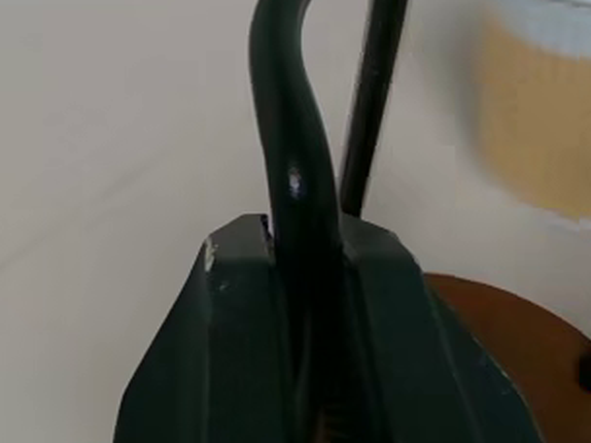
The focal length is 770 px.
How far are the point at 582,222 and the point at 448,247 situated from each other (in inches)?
1.62

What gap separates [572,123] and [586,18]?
0.114 ft

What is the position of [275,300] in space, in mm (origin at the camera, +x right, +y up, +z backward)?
(-2, -7, -73)

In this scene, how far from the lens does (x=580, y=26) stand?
0.623ft

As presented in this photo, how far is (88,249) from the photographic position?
0.25 m

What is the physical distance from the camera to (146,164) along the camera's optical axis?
269 millimetres

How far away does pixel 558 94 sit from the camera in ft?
0.68

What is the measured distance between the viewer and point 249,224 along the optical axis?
8.7 cm

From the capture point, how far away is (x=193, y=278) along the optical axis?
7.7cm

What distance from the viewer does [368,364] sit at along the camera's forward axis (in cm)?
6.7

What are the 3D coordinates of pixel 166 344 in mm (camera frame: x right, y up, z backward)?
(-12, -11, -71)

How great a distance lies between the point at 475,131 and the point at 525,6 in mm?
77

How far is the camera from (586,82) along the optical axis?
0.20 meters

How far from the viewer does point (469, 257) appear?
0.24m

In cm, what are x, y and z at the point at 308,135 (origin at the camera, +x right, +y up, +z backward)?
(0.1, 0.9, -7.9)

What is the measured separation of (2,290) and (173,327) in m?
0.19

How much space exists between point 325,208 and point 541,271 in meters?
0.17
